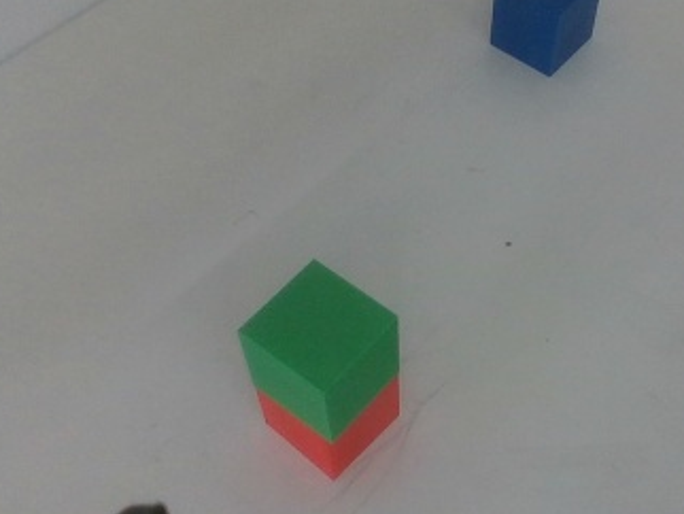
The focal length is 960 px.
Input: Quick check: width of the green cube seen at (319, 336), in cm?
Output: 7cm
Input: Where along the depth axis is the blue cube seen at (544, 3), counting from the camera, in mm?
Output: 613mm
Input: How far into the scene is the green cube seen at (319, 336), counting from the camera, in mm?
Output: 418mm
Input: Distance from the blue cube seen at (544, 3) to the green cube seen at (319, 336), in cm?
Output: 31cm
